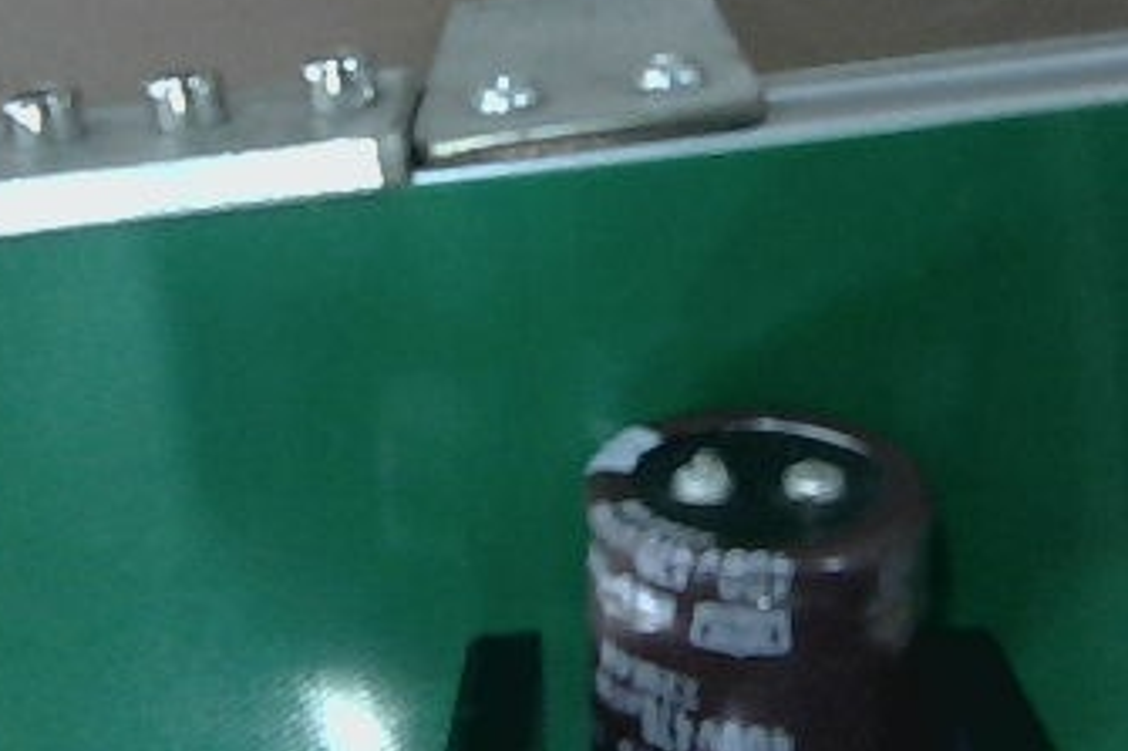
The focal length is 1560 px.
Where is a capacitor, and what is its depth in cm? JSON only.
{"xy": [755, 671], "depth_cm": 13.1}
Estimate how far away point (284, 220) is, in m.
0.145
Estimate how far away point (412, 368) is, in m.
0.151
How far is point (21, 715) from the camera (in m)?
0.160
